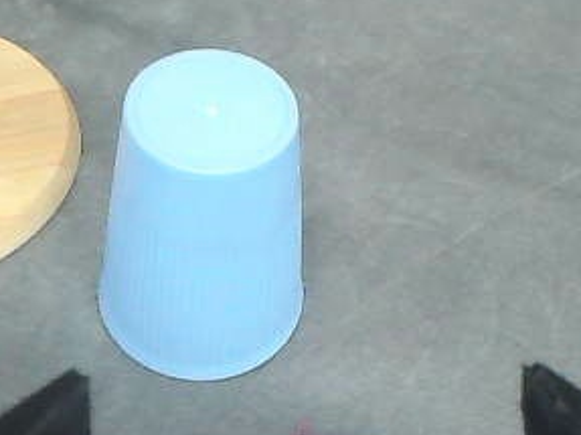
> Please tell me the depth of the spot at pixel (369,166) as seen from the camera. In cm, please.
43.3 cm
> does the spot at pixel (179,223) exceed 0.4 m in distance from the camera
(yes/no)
no
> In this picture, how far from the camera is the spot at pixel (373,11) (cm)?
50.2 cm
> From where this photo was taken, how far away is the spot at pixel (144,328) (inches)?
13.5 in
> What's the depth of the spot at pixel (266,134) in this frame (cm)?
29.5 cm
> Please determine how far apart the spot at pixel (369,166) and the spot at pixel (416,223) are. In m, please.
0.038 m
